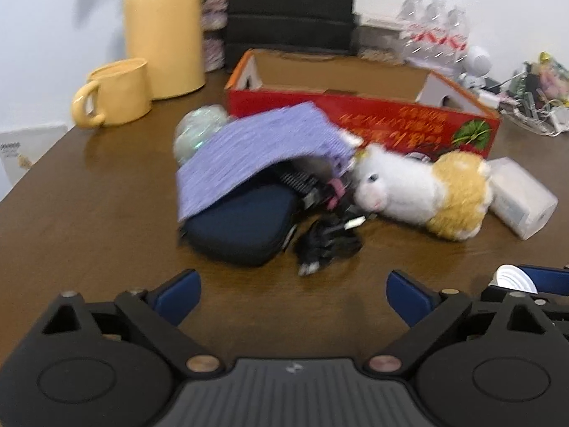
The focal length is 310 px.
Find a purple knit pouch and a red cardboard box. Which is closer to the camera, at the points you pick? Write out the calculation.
Purple knit pouch: at (249, 144), depth ~ 23.0 cm
Red cardboard box: at (406, 108), depth ~ 30.6 cm
Depths: 23.0 < 30.6
Closer: purple knit pouch
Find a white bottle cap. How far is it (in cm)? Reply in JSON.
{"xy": [508, 276], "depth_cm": 17.5}
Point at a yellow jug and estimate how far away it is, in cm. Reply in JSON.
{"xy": [161, 1], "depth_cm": 37.0}
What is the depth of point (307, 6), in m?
0.527
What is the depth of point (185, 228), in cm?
20.0
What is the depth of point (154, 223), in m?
0.236
